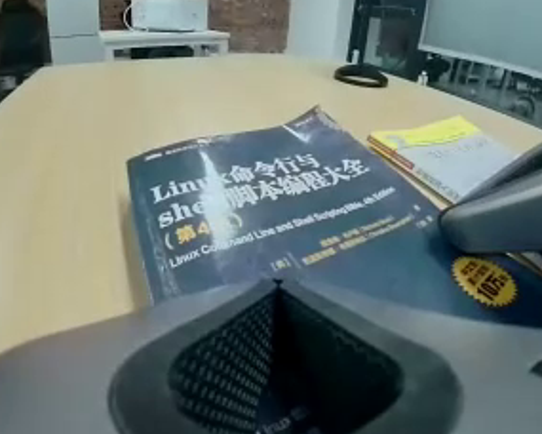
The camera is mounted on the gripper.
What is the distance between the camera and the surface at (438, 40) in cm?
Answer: 208.1 cm
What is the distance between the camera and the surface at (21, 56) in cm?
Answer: 215.9 cm
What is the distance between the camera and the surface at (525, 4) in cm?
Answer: 131.3 cm
